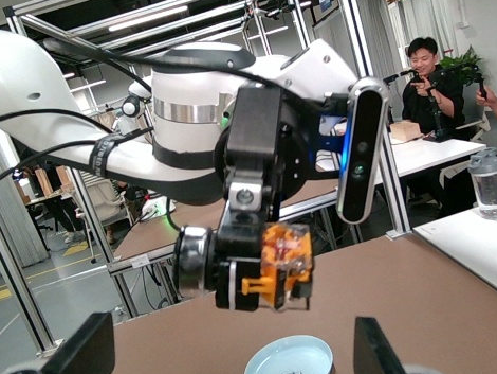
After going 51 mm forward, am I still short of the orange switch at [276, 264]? yes
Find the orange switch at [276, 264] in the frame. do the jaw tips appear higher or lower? lower
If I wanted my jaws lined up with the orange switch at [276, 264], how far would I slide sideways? right 20 mm
